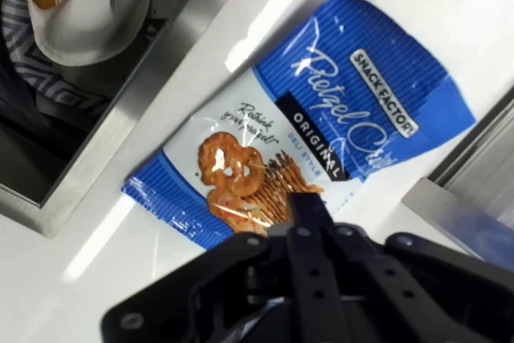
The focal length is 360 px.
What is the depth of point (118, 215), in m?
0.242
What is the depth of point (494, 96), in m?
0.248
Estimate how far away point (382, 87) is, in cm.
19.7
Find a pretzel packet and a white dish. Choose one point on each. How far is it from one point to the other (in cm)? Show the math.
Pretzel packet: pixel (346, 103), depth ≈ 20.5 cm
White dish: pixel (84, 30), depth ≈ 31.6 cm
Gap across the image ≈ 21.4 cm
Depth gap = 31.6 − 20.5 = 11.1 cm
Straight-line distance = √(gap across the image² + depth gap²) = √(21.4² + 11.1²) = 24.1 cm
